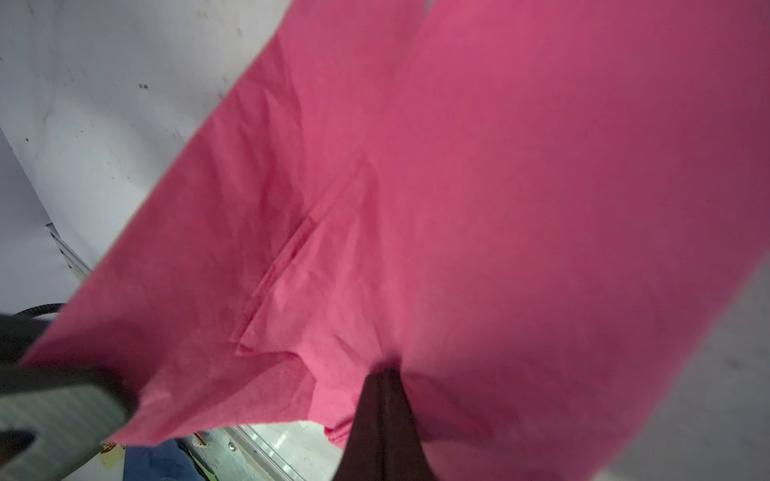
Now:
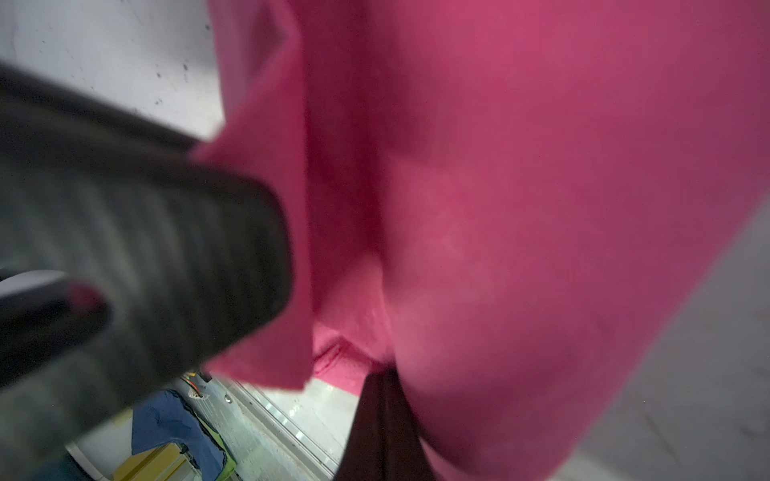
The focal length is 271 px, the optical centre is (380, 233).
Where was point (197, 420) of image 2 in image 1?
[193, 461]
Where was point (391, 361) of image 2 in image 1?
on the gripper
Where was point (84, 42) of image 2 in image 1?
[130, 149]
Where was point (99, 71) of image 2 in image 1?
[141, 172]
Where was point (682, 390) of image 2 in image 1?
out of view
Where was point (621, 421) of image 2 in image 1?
out of view
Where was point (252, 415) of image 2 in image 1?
[259, 465]
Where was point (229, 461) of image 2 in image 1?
out of view
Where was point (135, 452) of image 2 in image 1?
out of view
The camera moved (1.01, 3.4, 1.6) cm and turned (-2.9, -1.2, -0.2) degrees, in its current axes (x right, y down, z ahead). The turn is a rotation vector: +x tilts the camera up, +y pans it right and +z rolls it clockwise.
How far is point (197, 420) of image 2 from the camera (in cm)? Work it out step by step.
Same point in image 1: (193, 461)
Lens distortion: small, but non-square pixels can throw off triangulation
Estimated depth ≈ 49.8 cm
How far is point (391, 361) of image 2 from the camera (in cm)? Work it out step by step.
Same point in image 1: it moves with the camera, so can't triangulate
Estimated depth ≈ 8.6 cm
